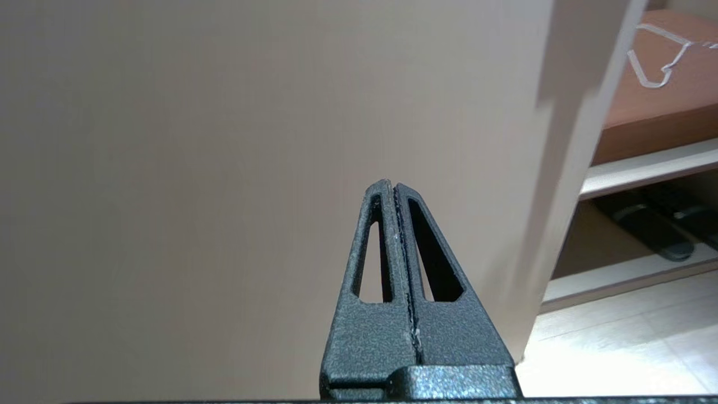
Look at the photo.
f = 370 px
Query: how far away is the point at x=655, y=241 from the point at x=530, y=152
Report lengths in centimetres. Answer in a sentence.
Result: The point at x=530, y=152 and the point at x=655, y=241 sit about 77 cm from each other.
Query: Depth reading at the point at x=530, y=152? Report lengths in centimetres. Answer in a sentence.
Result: From where the picture was taken, the point at x=530, y=152 is about 43 cm away.
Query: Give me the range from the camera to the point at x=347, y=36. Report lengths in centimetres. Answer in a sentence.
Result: From the viewpoint of this photo, the point at x=347, y=36 is 30 cm away.
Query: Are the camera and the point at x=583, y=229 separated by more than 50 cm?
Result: Yes.
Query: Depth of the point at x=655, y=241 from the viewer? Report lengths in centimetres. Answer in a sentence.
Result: The point at x=655, y=241 lies at roughly 94 cm from the camera.
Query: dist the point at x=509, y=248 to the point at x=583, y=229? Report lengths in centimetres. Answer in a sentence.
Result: The segment joining the point at x=509, y=248 and the point at x=583, y=229 has a length of 63 cm.
